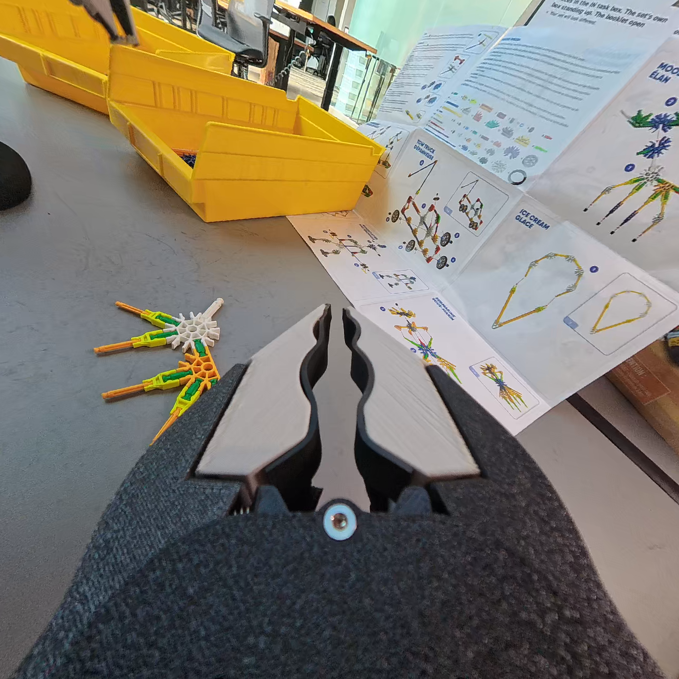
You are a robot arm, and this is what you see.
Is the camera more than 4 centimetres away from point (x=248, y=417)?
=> Yes
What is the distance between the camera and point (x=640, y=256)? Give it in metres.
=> 0.265 metres, roughly.
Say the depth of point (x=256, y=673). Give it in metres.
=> Its depth is about 0.037 metres.
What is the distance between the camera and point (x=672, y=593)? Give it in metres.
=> Around 0.205 metres.
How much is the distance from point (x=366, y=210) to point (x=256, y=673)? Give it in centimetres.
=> Estimated: 51.9 centimetres.
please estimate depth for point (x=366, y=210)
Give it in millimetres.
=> Estimated at 481 millimetres.
